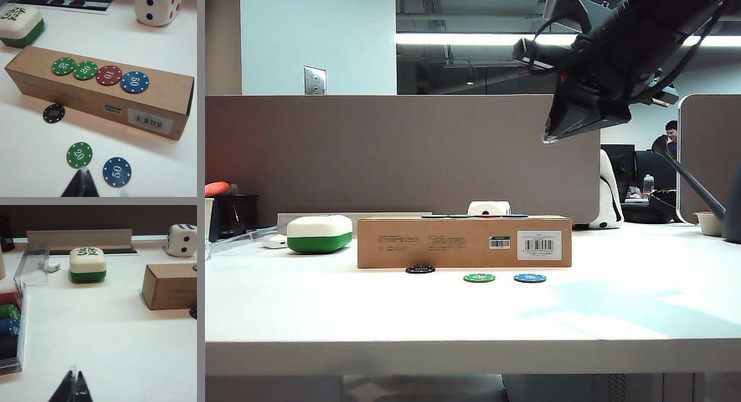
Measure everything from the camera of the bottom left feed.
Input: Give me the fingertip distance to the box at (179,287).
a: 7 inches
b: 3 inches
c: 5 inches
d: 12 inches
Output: d
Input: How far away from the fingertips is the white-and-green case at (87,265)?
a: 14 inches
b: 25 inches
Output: a
